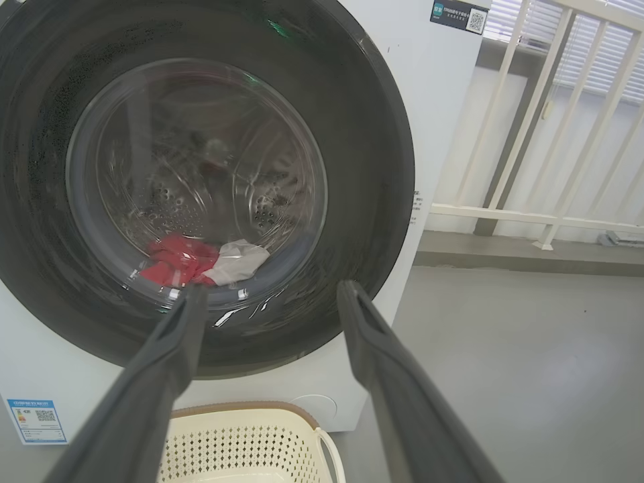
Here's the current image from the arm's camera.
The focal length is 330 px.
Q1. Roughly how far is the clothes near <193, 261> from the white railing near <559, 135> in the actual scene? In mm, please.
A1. around 1623 mm

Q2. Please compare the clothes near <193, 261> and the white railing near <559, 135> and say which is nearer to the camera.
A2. the clothes

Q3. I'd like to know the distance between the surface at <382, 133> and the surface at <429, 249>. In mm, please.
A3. around 1157 mm

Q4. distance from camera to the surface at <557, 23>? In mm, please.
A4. around 1259 mm

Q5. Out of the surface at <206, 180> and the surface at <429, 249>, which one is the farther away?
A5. the surface at <429, 249>

